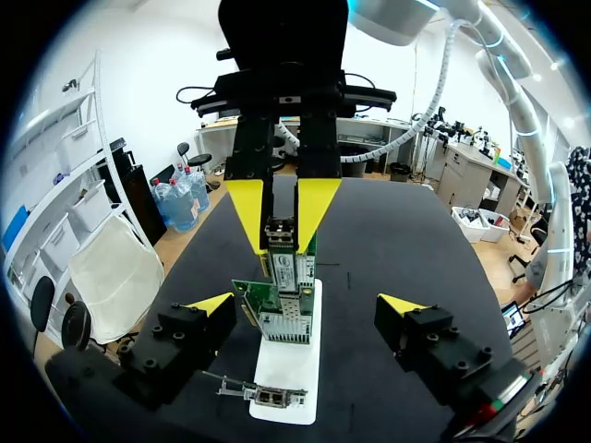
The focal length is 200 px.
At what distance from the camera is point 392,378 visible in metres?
0.18

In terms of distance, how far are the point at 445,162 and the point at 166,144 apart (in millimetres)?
3148

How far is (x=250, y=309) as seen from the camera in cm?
16.6

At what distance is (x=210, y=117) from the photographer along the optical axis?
243.4 cm

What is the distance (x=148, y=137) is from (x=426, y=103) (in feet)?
11.89

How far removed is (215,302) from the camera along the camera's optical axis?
0.09 m

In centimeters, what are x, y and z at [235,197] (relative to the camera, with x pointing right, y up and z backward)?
(-3.9, 1.6, -10.6)

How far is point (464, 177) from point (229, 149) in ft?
11.27

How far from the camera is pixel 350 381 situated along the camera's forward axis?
0.605 ft

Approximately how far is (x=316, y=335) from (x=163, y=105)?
2.60m

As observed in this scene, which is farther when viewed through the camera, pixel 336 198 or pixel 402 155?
pixel 402 155

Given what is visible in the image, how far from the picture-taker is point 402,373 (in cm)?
18.2

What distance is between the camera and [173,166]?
1.94 m

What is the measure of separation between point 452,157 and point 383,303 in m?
2.08

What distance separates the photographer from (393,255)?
358 mm

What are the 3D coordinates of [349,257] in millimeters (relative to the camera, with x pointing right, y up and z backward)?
(85, -60, -360)

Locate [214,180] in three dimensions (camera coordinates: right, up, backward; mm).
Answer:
(-1245, 628, -2442)

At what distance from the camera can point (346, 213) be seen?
1.531 feet

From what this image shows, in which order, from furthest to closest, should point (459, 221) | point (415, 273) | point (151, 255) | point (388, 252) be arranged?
1. point (459, 221)
2. point (151, 255)
3. point (388, 252)
4. point (415, 273)

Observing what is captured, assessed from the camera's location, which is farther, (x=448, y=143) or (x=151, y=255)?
(x=448, y=143)

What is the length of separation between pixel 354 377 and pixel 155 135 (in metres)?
2.52

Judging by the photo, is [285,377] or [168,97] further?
[168,97]

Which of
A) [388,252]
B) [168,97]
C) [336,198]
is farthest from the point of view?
[168,97]
